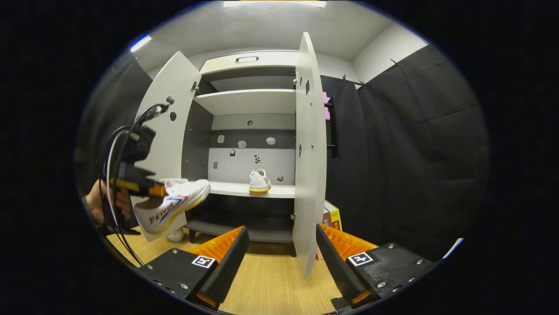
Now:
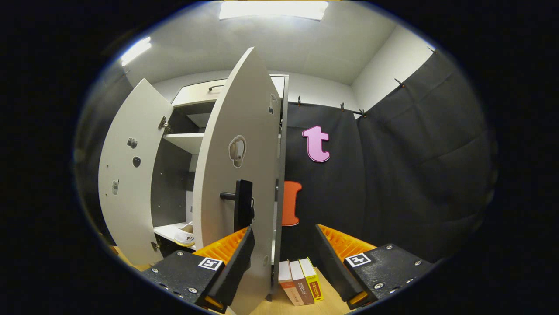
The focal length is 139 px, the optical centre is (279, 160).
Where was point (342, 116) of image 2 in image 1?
[344, 86]
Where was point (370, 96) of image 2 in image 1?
[369, 71]
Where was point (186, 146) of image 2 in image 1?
[209, 107]
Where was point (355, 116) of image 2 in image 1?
[356, 86]
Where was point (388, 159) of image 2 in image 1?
[385, 122]
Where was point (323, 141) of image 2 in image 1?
[328, 105]
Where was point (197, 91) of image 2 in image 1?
[223, 61]
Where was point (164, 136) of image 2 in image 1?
[195, 97]
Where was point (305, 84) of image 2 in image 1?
hidden
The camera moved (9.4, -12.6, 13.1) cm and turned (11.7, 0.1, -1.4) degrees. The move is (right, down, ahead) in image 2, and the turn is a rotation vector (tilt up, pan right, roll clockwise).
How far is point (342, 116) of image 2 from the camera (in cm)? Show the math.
Same point in image 1: (344, 86)
Lens distortion: too large to triangulate
Estimated depth ≈ 99.0 cm
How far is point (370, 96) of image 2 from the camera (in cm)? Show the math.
Same point in image 1: (369, 71)
Lens distortion: too large to triangulate
Estimated depth ≈ 131.0 cm
